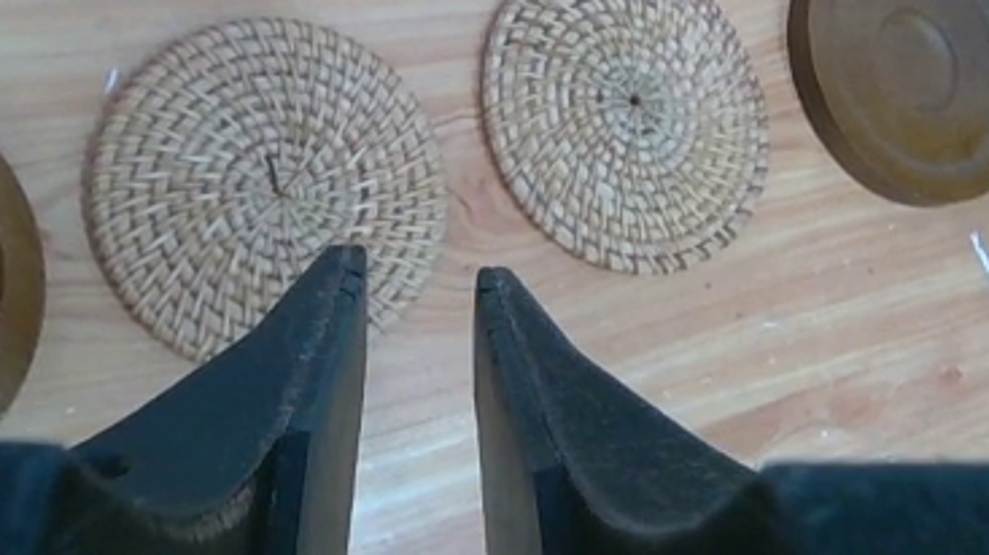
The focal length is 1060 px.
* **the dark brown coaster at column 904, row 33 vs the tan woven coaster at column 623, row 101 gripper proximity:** tan woven coaster
